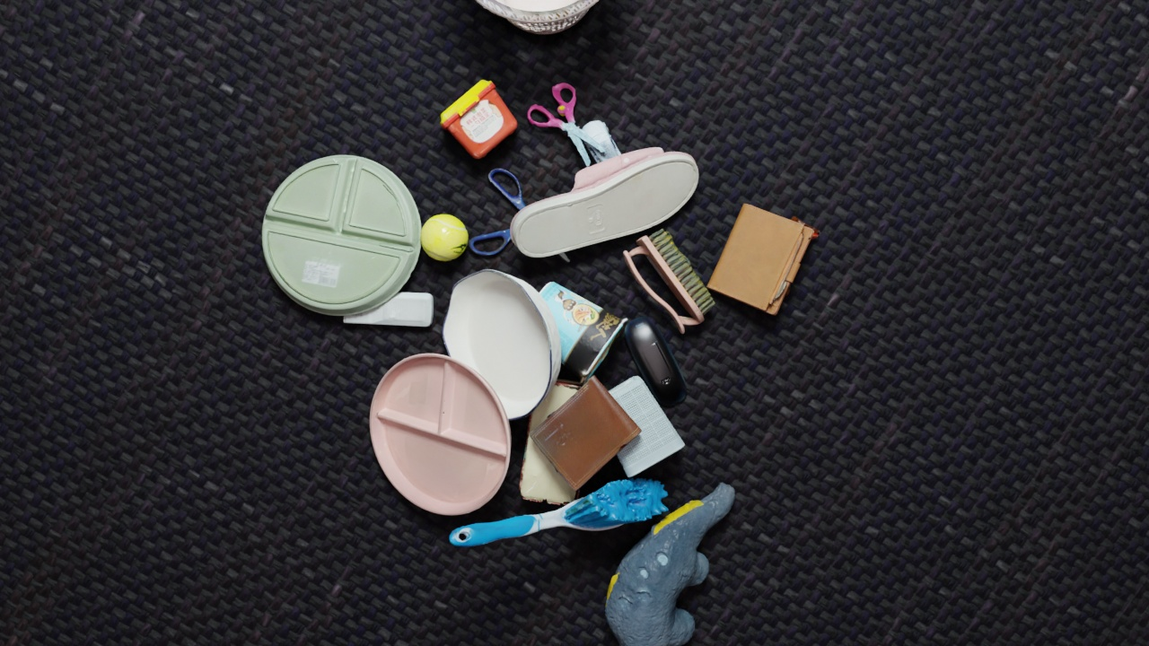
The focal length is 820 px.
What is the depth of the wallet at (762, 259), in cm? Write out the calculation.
Edge pixels: (781, 215), (742, 302)
Real size ≈ 13.3 cm
Size in pixels = sqrt((781 - 742)^2 + (302 - 215)^2) = 95 px
Distance from the camera = focal length * real size / size in pixels = 820 * 13.3 / 95 = 114.8 cm
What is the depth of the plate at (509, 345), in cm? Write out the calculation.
Edge pixels: (455, 284), (552, 386)
Real size ≈ 19.0 cm
Size in pixels = sqrt((552 - 455)^2 + (386 - 284)^2) = 141 px
Distance from the camera = focal length * real size / size in pixels = 820 * 19.0 / 141 = 110.5 cm
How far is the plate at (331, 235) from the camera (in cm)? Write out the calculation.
Edge pixels: (341, 155), (341, 316)
Real size ≈ 22.6 cm
Size in pixels = 316 - 155 = 161 px
Distance from the camera = focal length * real size / size in pixels = 820 * 22.6 / 161 = 115.1 cm
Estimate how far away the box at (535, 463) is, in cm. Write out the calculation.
Edge pixels: (557, 382), (553, 504)
Real size ≈ 17.2 cm
Size in pixels = sqrt((557 - 553)^2 + (504 - 382)^2) = 122 px
Distance from the camera = focal length * real size / size in pixels = 820 * 17.2 / 122 = 115.6 cm
